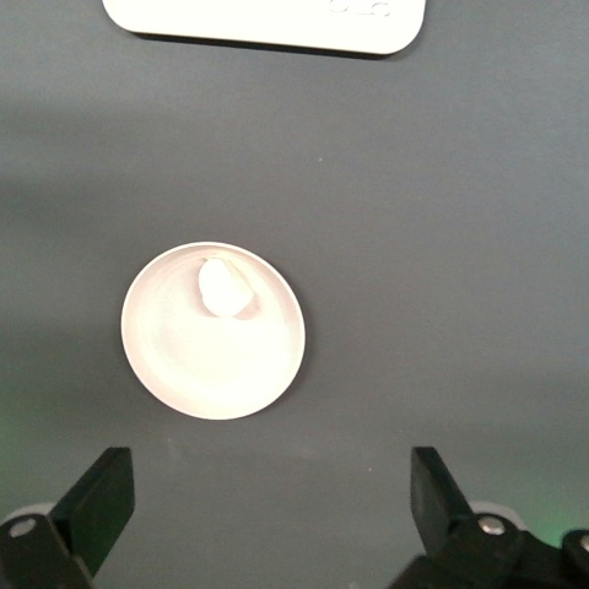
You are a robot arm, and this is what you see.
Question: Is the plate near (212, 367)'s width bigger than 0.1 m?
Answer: yep

